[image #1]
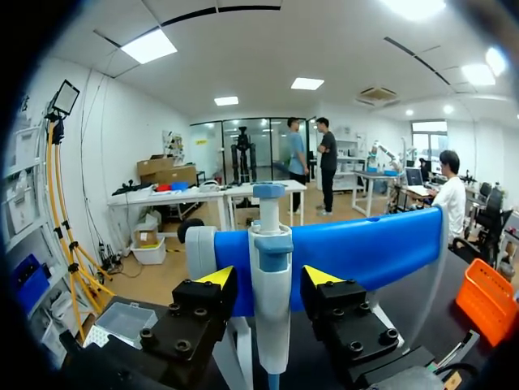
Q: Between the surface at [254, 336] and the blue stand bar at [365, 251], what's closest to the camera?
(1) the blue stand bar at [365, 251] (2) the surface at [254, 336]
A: 1
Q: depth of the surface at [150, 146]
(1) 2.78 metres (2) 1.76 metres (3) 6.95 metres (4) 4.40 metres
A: 1
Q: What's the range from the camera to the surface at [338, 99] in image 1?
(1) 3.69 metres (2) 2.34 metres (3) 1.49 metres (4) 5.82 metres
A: 1
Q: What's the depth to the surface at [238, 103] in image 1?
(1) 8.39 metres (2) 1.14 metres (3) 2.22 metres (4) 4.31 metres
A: 4
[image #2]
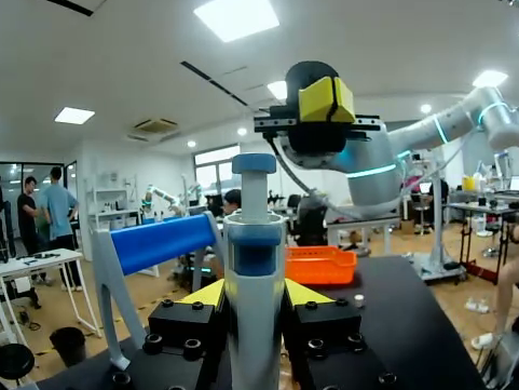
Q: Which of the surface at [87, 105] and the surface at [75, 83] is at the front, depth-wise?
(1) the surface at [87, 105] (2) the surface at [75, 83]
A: 2
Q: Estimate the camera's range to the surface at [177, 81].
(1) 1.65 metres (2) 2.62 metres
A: 2
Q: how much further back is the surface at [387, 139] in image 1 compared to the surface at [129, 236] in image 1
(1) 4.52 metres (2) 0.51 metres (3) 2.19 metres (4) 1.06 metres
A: 3
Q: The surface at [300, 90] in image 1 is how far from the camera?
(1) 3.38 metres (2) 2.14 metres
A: 1
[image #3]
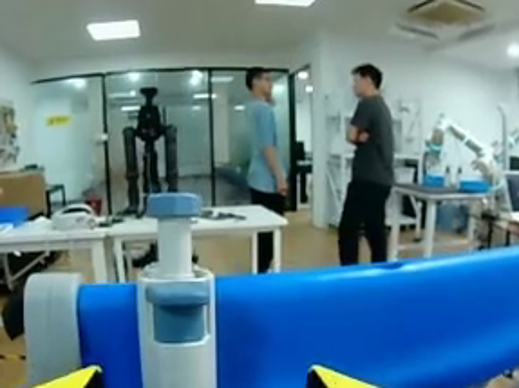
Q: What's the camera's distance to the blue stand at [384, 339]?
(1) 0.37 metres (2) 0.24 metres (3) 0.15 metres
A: 3
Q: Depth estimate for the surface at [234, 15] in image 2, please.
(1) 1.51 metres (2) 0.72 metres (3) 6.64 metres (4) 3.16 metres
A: 1
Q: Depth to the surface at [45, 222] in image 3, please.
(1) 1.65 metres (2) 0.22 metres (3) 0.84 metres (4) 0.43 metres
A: 1
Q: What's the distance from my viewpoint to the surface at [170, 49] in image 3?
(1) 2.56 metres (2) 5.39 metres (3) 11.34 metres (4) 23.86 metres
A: 2
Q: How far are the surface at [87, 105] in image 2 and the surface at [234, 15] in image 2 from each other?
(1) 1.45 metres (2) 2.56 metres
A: 2
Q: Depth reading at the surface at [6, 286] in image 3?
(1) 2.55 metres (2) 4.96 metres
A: 1
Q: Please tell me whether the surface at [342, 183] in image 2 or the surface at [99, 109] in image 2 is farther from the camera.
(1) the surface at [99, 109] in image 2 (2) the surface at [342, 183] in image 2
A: 2
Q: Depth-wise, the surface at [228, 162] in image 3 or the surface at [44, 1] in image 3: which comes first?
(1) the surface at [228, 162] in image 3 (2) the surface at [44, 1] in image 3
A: 2
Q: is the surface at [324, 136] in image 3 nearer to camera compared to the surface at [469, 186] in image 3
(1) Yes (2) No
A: 2
